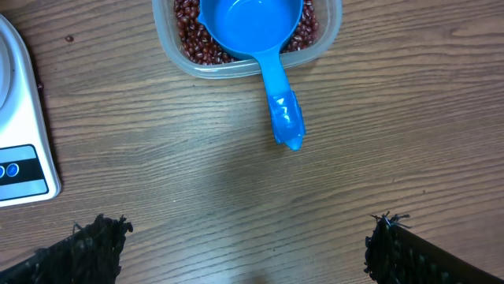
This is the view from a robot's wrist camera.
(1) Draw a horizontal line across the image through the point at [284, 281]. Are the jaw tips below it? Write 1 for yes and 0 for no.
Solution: 0
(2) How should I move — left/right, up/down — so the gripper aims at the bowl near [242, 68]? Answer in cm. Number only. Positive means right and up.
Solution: (-0.8, 3.6)
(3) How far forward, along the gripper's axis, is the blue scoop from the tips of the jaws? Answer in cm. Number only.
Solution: 20.9
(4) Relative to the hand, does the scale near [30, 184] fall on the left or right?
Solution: left
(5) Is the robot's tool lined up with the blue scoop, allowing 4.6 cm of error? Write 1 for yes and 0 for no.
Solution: 0
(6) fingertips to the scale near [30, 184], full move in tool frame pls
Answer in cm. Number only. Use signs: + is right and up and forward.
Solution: (-23.4, -8.2, 15.1)
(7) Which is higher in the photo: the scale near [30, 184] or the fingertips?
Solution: the scale near [30, 184]
